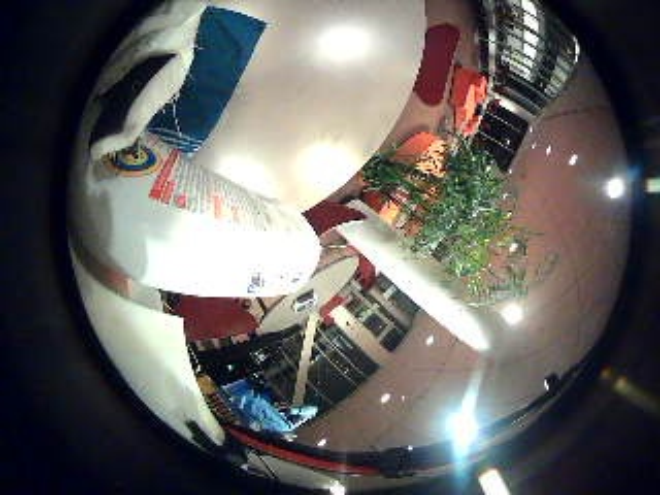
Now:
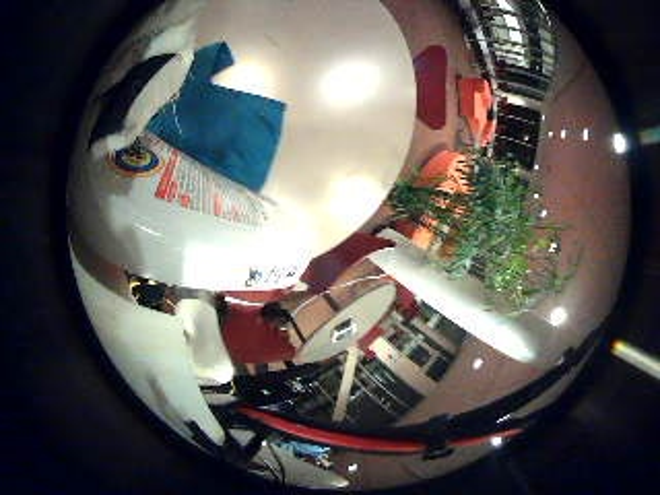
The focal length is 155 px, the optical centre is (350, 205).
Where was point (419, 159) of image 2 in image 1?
[401, 134]
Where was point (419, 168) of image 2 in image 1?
[399, 143]
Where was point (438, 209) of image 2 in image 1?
[412, 188]
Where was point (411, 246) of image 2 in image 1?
[379, 220]
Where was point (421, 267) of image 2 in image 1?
[387, 243]
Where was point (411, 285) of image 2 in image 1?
[374, 258]
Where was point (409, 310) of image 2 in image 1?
[367, 280]
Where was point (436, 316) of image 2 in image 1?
[391, 287]
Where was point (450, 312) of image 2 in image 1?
[409, 289]
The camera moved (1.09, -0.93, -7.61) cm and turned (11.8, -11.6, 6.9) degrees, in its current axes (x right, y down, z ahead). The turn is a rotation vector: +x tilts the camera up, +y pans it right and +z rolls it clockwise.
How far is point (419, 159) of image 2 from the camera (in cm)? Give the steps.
Same point in image 1: (401, 134)
Lens distortion: small
With the camera's turn undone = (401, 134) rotated by (-11.8, 11.6, -6.9) degrees = (426, 158)
Shift in x = 426 − 419 = 7 px, too small to triangulate
Depth ≈ 241.9 cm
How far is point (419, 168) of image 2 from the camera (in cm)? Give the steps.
Same point in image 1: (399, 143)
Lens distortion: small
With the camera's turn undone = (399, 143) rotated by (-11.8, 11.6, -6.9) degrees = (425, 167)
Shift in x = 425 − 419 = 6 px, too small to triangulate
Depth ≈ 250.2 cm
